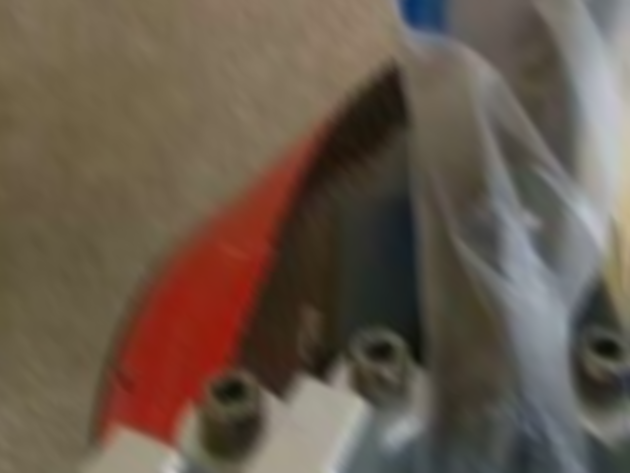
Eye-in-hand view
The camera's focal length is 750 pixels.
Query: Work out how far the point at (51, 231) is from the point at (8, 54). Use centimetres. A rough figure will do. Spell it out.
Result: Eight centimetres.
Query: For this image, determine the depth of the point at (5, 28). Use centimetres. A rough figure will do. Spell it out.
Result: Forty-three centimetres.
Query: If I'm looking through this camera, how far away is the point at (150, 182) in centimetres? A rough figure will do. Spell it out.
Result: Forty-four centimetres.
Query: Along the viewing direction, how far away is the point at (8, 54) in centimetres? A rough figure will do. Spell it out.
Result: Forty-two centimetres.
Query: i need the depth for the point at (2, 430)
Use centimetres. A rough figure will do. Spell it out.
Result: Thirty-nine centimetres.
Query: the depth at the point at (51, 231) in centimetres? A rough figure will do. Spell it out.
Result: Forty-two centimetres.
